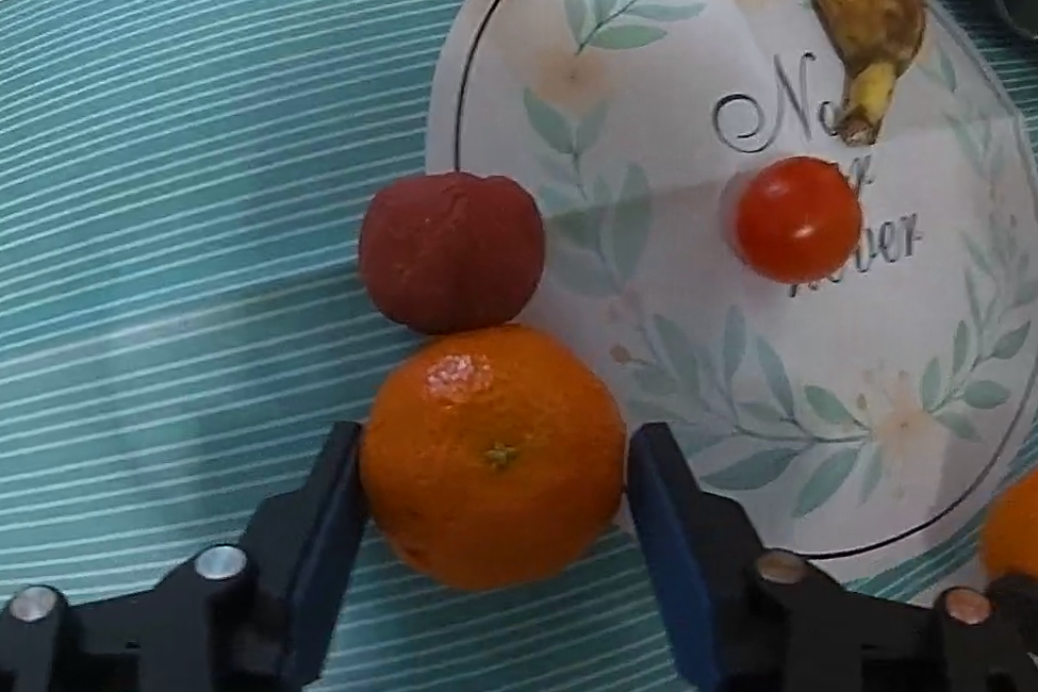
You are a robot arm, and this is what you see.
**With the gripper opened to 55 mm, will the large orange at (492, 459) fit between the fingers?
a) No
b) Yes**
b) Yes

**Could you estimate how far the large orange at (492, 459) is from the camera?
a) 44 mm
b) 65 mm
c) 95 mm**
c) 95 mm

